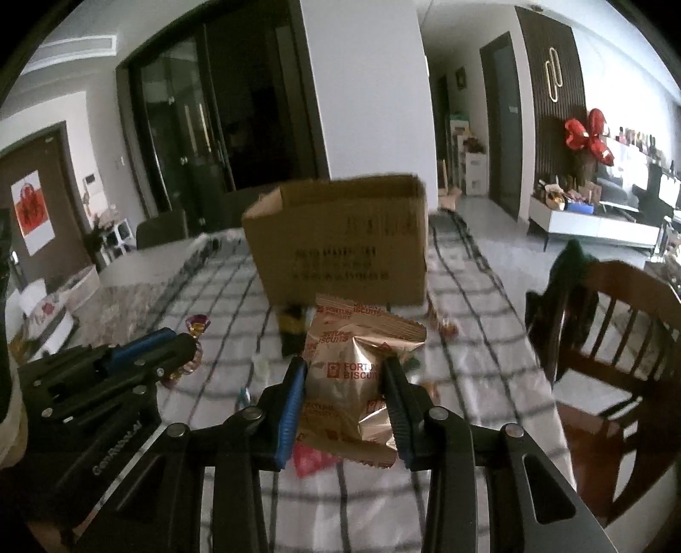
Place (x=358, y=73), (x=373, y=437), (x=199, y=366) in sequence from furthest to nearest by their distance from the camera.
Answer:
(x=358, y=73) > (x=199, y=366) > (x=373, y=437)

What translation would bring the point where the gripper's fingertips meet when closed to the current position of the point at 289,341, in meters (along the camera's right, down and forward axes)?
(-0.070, 0.024, 0.187)

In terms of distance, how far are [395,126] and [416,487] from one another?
4.706ft

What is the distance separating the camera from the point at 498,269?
1.64 metres

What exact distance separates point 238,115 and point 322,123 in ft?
2.07

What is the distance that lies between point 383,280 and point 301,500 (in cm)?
26.4

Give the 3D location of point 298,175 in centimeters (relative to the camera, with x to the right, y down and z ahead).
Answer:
(-29.5, -75.2, 154.6)

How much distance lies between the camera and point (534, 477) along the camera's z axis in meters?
0.04

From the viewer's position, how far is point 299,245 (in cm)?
31.8

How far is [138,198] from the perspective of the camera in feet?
5.00

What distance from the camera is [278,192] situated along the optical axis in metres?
0.41

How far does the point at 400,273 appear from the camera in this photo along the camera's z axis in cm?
32.0

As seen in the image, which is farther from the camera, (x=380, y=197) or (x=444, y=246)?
(x=444, y=246)

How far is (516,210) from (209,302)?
299.0 centimetres

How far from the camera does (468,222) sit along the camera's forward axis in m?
2.37

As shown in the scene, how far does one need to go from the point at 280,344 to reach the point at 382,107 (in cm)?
130.7

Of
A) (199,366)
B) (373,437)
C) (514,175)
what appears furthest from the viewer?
(514,175)

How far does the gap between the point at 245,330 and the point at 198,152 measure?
1.72 m

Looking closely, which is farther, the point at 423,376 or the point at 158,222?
the point at 158,222

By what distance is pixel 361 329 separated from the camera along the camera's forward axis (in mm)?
119

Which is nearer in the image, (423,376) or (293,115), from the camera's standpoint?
(423,376)

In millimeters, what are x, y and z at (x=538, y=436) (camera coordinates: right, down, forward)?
(179, 133, 166)

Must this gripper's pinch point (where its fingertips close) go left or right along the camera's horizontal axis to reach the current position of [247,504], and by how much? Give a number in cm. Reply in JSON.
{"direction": "left", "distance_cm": 2.2}

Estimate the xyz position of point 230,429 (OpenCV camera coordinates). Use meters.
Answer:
(-0.032, 0.039, 0.063)

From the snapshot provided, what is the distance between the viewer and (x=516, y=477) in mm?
42

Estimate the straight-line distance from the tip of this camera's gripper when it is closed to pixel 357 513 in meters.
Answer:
0.14

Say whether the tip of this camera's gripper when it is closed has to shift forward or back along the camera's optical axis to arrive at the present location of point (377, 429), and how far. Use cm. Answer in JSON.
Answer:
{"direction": "back", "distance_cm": 2.6}
